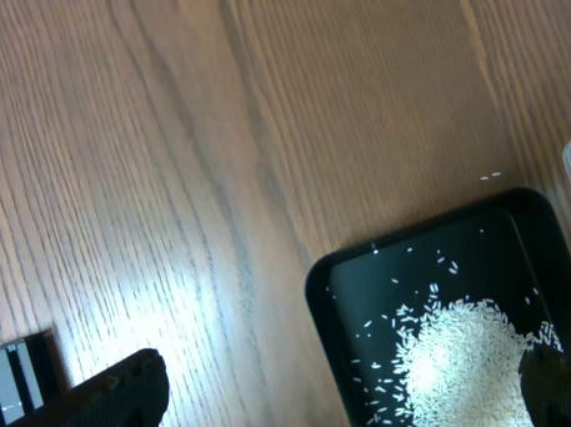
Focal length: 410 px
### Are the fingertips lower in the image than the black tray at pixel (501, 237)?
Yes

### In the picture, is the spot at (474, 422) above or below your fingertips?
Below

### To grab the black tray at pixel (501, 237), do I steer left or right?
Right

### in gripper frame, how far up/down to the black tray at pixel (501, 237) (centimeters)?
Down 7.8 cm

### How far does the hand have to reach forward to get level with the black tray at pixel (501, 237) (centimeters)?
~21.5 cm

